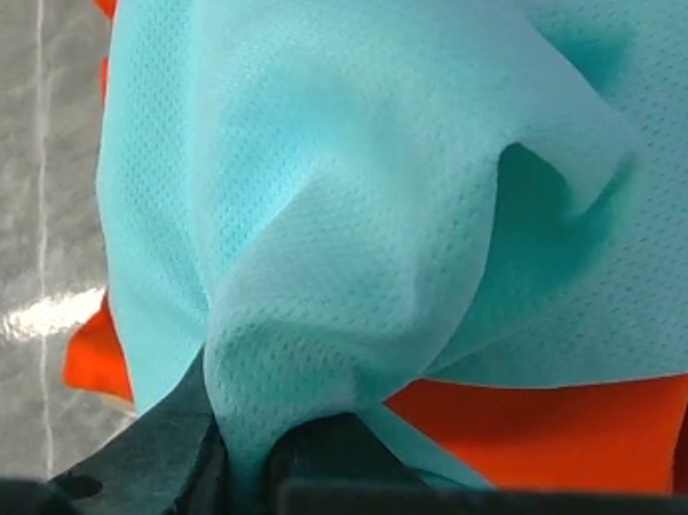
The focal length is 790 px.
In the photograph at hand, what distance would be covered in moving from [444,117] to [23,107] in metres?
0.342

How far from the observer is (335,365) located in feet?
0.356

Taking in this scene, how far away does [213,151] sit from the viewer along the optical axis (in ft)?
0.439

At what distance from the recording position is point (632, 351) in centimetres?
15.4

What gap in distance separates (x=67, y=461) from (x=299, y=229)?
0.344 metres

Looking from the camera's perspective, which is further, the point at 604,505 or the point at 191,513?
the point at 191,513

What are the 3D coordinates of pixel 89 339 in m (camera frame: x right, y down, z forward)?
(-0.093, 0.030, 0.284)

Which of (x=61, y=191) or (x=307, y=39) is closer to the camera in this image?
(x=307, y=39)

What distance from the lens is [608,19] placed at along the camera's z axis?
151 mm

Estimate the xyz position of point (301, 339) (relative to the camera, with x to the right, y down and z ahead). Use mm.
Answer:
(-6, 11, 107)

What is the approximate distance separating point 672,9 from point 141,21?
0.336 feet

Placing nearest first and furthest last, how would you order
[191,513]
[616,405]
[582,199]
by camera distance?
[191,513], [582,199], [616,405]

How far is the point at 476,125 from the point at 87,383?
0.221 m

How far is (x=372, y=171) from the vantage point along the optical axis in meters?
0.118

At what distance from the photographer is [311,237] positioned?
115 millimetres

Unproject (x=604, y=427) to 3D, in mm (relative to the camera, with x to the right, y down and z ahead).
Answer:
(71, 47, 222)

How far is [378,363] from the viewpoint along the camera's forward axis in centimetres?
11.2

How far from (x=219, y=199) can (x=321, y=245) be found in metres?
0.026

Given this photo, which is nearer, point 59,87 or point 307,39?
point 307,39

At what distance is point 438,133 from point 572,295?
53mm

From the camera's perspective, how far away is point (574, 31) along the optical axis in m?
0.152

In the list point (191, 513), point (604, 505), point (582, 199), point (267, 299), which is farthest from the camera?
point (582, 199)

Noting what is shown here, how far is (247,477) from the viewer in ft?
0.271
